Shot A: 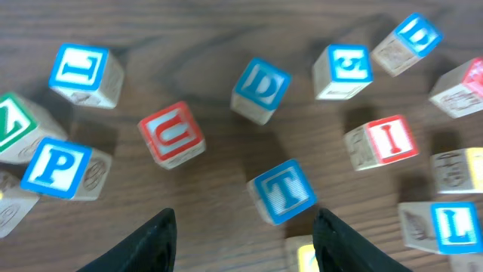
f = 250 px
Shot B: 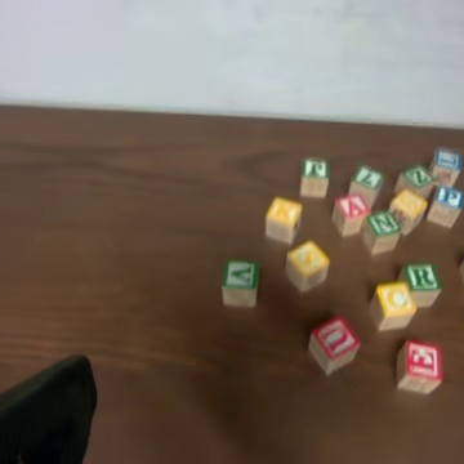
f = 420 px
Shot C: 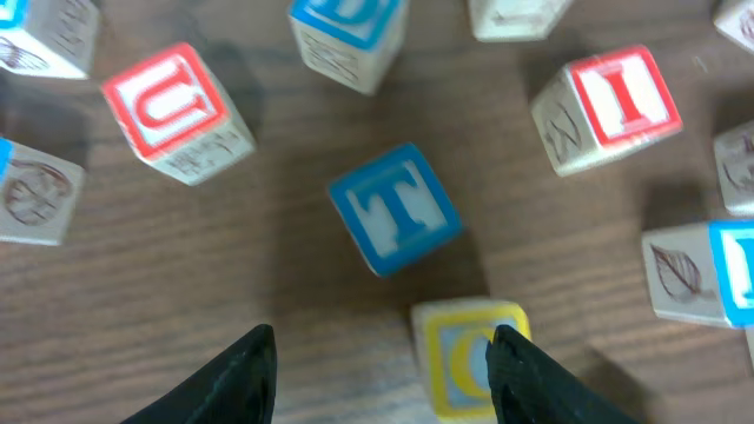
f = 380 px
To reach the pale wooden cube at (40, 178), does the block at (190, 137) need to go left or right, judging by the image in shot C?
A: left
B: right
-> A: left
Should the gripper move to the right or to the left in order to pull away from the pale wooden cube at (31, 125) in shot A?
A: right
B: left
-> A: right
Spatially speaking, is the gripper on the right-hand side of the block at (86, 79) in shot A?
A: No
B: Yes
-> B: Yes
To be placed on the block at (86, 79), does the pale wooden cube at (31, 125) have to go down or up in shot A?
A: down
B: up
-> B: up
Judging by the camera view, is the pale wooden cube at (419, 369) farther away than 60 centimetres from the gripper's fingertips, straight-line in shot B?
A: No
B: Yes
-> A: No
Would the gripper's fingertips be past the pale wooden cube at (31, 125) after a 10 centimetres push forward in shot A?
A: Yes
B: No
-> A: Yes
